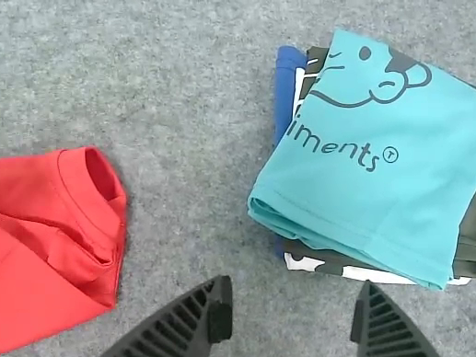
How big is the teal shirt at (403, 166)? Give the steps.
Real span ≈ 13.3 cm
Edges: (291, 123), (472, 193)
Apparent span = √((472 - 291)² + (193 - 123)²) = 194 px
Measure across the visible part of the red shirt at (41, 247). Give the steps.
Real span ≈ 11.9 cm
Edges: (41, 155), (41, 338)
Apparent span = 338 - 155 = 183 px
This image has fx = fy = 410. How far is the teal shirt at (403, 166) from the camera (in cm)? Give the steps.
Distance = focal length · real span / apparent span = 410 · 13.3 / 194 = 28.1 cm
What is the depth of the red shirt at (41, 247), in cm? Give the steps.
Distance = focal length · real span / apparent span = 410 · 11.9 / 183 = 26.7 cm
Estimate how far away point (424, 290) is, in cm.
33.5
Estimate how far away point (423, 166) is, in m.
0.293
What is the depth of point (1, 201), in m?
0.275
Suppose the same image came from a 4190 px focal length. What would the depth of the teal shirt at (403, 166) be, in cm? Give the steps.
Distance = focal length · real span / apparent span = 4190 · 13.3 / 194 = 287.3 cm
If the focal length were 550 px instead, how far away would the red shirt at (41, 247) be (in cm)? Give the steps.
Distance = focal length · real span / apparent span = 550 · 11.9 / 183 = 35.8 cm
